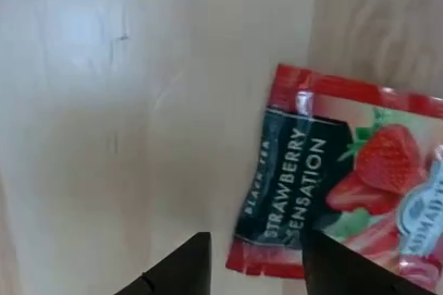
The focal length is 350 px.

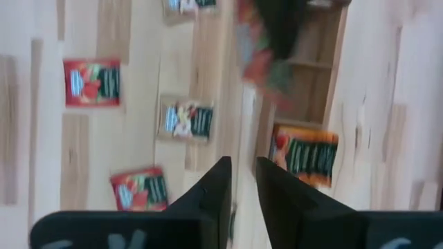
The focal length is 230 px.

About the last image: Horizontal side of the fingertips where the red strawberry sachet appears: left
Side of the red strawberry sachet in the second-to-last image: right.
